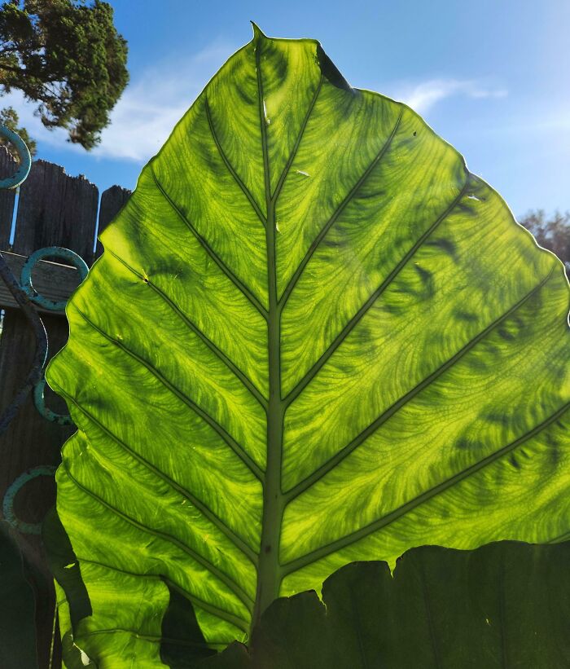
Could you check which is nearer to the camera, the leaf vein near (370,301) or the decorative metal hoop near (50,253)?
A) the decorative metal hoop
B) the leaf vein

B

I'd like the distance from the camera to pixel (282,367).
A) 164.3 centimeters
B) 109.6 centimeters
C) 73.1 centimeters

C

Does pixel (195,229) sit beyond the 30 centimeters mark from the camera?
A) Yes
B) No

A

